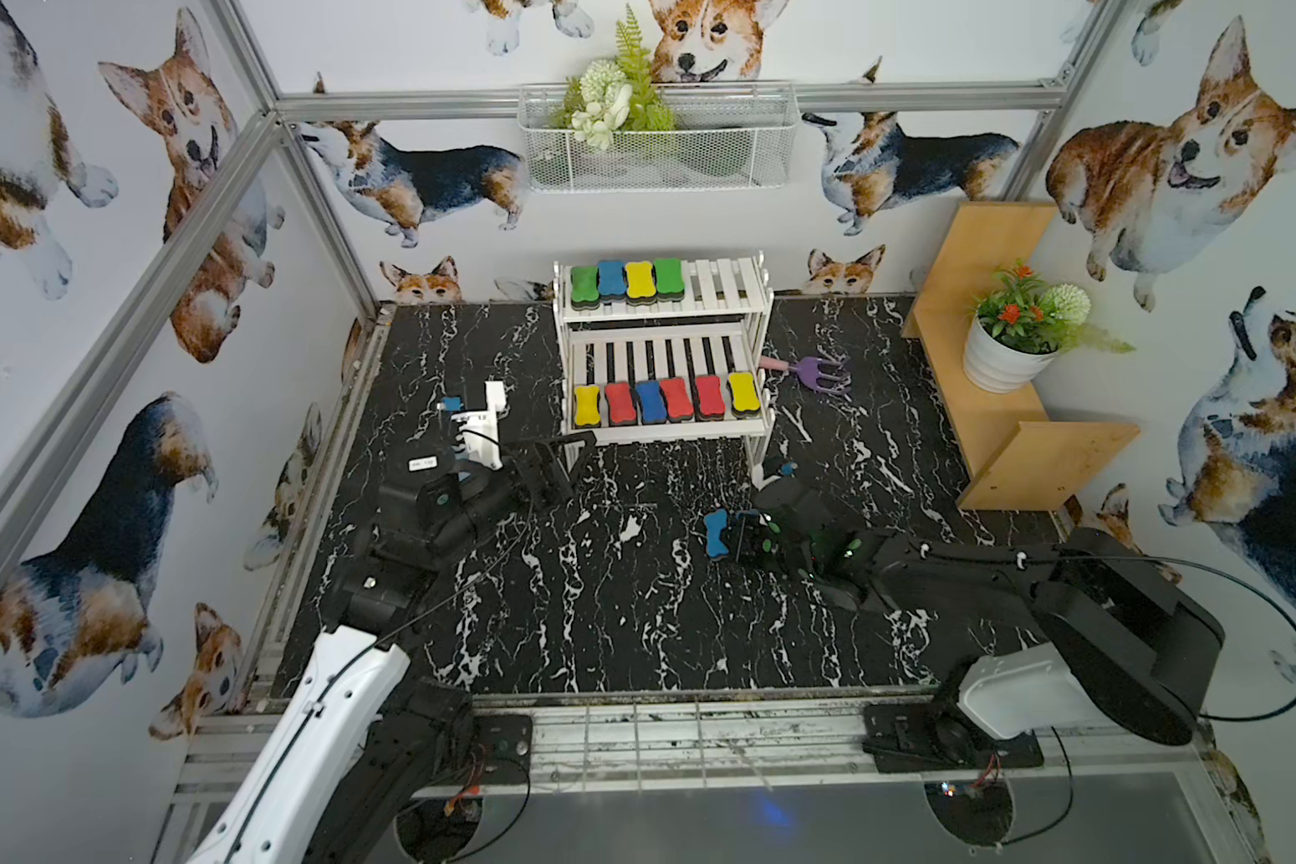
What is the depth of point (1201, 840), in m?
0.702
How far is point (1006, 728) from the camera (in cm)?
61.4
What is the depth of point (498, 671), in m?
0.815
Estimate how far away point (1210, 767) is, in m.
0.740
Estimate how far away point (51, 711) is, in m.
0.578
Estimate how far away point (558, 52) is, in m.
0.890
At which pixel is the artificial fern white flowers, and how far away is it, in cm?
(608, 99), 80.6 cm
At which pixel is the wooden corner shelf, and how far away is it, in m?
(1014, 457), 0.831 m
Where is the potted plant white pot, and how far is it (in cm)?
(1021, 323), 90.1 cm
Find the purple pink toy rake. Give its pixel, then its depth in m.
(813, 369), 1.131 m
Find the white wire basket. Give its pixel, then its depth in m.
(717, 125), 0.955 m
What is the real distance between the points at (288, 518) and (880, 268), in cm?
114.6
